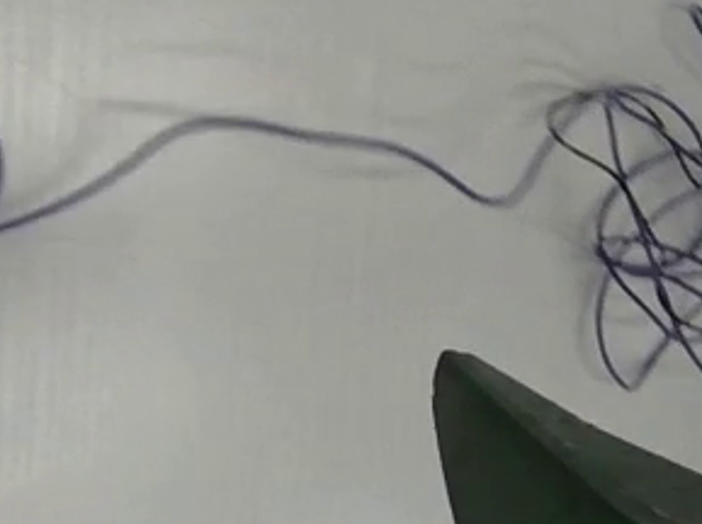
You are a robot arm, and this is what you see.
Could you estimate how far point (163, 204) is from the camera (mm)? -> 251 mm
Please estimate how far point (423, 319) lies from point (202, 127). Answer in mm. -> 104 mm
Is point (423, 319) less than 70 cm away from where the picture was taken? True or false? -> true
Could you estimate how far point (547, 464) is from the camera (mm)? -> 107 mm
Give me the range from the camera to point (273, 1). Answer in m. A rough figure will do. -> 0.26 m
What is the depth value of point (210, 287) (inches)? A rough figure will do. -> 10 in
